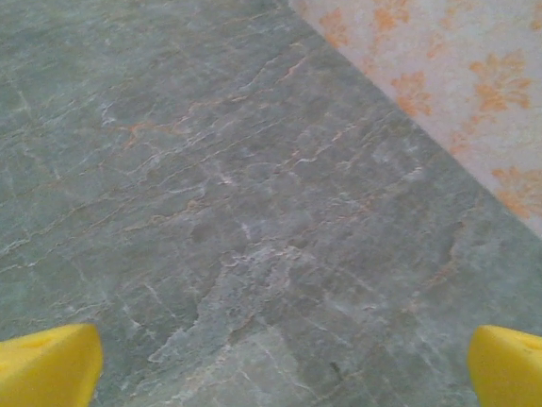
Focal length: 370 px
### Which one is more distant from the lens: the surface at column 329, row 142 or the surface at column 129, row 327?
The surface at column 329, row 142, it's more distant.

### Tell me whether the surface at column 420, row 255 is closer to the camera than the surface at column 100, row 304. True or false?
False.

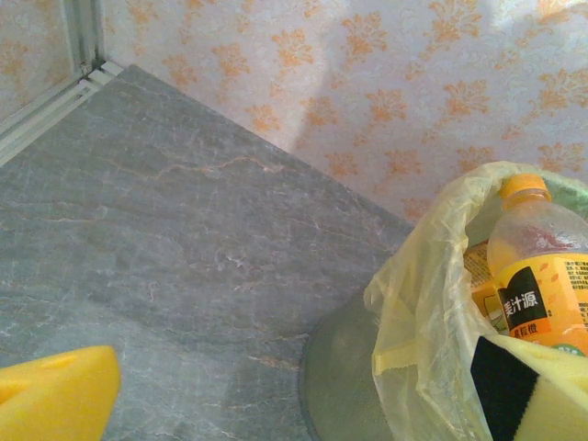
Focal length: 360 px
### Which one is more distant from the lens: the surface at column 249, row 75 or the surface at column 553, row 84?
The surface at column 249, row 75, it's more distant.

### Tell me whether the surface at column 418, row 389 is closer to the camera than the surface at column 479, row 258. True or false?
True.

